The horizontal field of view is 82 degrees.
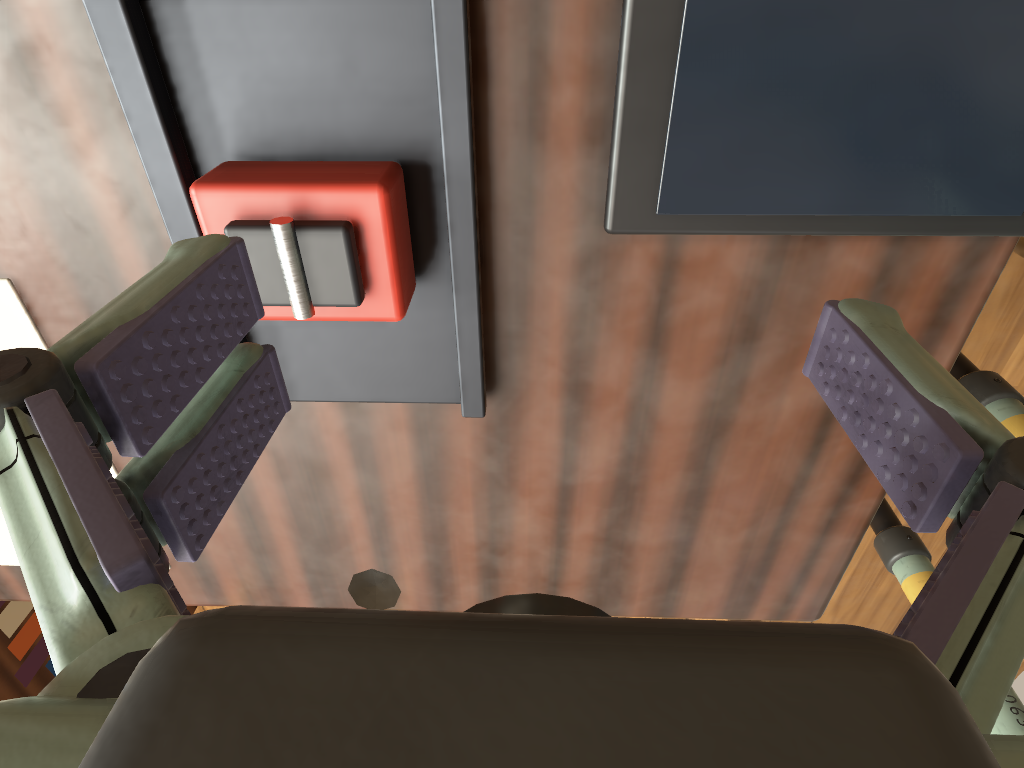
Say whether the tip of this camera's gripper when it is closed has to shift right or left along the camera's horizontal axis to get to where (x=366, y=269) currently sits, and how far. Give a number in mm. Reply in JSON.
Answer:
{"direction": "left", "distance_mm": 74}

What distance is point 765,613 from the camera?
0.514 meters

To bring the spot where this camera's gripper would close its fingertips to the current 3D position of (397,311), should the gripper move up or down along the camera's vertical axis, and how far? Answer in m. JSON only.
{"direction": "up", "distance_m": 0.024}

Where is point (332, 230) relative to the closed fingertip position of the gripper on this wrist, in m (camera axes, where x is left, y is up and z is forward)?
(0.083, 0.055, 0.125)

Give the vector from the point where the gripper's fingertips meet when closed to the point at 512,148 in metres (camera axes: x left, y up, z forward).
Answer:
(0.005, 0.105, 0.160)

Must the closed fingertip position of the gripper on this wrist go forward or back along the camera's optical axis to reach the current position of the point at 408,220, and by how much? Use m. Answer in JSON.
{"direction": "forward", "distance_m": 0.168}

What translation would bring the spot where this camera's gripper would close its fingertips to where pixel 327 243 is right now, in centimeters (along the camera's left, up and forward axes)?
(8.7, 5.0, 12.8)

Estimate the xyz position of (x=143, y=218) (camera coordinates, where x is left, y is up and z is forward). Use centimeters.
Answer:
(19.9, 9.0, 32.0)

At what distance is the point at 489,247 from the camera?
323 millimetres

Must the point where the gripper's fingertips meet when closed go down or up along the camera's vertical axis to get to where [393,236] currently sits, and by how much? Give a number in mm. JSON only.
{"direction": "up", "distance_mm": 56}

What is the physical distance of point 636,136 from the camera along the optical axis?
0.278 metres

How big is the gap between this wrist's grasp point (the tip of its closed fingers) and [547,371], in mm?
239

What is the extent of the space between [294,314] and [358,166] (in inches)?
2.97

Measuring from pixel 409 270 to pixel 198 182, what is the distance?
3.96 inches

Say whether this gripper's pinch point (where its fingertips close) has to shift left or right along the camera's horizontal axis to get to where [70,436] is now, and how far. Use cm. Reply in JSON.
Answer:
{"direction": "left", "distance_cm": 5.8}

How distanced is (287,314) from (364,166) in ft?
0.268

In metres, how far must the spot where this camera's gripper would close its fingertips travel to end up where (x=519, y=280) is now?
0.207

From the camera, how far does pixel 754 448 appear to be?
1.321ft

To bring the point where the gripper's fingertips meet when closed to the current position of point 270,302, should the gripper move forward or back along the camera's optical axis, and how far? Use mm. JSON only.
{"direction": "forward", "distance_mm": 146}

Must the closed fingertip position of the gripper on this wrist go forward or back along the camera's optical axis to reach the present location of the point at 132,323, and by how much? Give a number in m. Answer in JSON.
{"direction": "back", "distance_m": 0.040}
